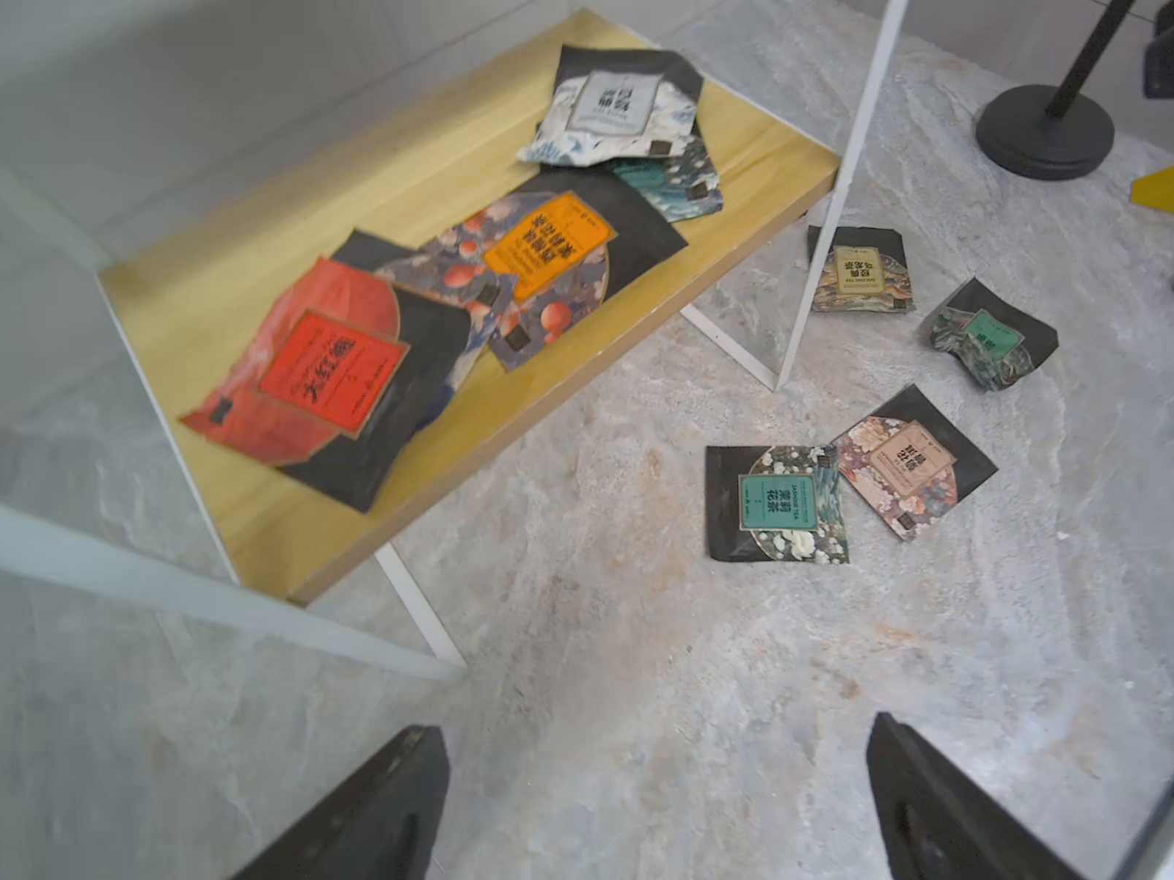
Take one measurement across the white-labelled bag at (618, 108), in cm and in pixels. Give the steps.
Real span ≈ 6.7 cm
Endpoints: (551, 105), (695, 112)
Apparent span = √((695 - 551)² + (112 - 105)²) = 144 px
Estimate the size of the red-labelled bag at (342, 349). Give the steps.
Real span ≈ 7.3 cm
Endpoints: (273, 465), (384, 281)
Apparent span = √((384 - 273)² + (465 - 281)²) = 215 px
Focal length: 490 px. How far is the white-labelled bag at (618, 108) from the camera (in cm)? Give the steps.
Depth = focal length · real span / apparent span = 490 · 6.7 / 144 = 22.8 cm
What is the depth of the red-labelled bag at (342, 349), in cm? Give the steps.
Depth = focal length · real span / apparent span = 490 · 7.3 / 215 = 16.6 cm
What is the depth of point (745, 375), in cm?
36.7
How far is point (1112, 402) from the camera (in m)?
0.346
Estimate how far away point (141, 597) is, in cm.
11.8
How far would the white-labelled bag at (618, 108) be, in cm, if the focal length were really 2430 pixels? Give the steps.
Depth = focal length · real span / apparent span = 2430 · 6.7 / 144 = 113.1 cm
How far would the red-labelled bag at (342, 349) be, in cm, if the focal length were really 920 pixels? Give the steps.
Depth = focal length · real span / apparent span = 920 · 7.3 / 215 = 31.2 cm
